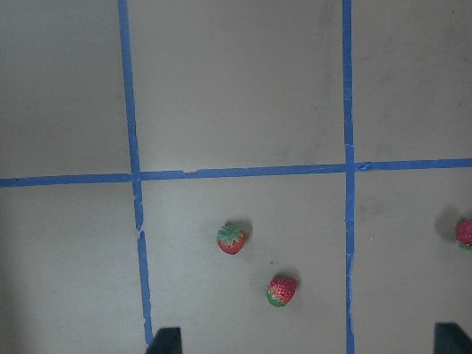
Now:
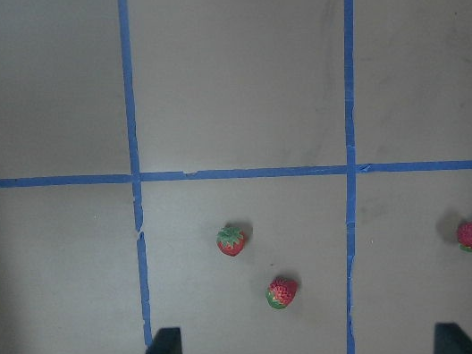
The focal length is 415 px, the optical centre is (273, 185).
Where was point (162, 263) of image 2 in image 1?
[162, 261]
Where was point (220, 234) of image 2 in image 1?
[220, 233]
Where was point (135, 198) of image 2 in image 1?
[135, 196]
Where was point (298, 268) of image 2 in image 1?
[297, 266]
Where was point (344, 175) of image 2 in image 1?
[343, 173]
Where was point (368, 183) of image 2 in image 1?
[367, 181]
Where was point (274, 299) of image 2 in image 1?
[274, 296]
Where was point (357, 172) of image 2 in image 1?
[355, 171]
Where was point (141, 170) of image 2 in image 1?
[141, 169]
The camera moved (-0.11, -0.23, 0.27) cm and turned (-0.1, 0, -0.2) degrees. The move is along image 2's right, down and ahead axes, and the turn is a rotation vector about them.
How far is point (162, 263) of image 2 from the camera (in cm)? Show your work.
Same point in image 1: (162, 261)
Lens distortion: small
Without the rotation = (162, 261) rotated by (0.1, 0, 0.2) degrees = (162, 260)
Shift in y = 260 - 263 = -3 px, too small to triangulate
Depth: about 48.7 cm
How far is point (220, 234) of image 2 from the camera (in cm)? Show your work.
Same point in image 1: (220, 233)
Lens distortion: small
Without the rotation = (220, 233) rotated by (0.1, 0, 0.2) degrees = (220, 232)
Shift in y = 232 - 234 = -2 px, too small to triangulate
Depth: about 45.7 cm
